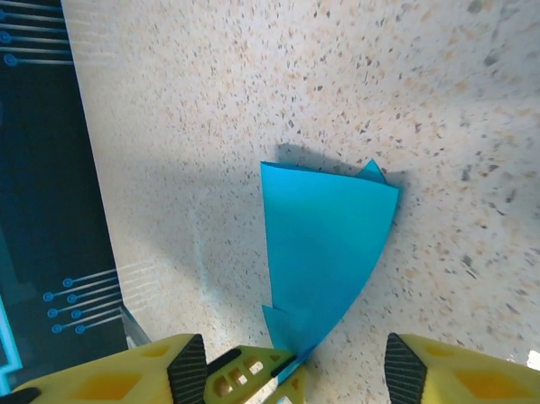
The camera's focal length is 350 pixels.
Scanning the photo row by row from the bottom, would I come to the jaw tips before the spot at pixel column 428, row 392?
no
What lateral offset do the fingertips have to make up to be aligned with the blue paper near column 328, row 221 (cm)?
2 cm right
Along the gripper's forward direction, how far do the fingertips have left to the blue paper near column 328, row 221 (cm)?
approximately 9 cm
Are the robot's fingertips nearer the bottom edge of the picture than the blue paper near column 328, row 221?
yes
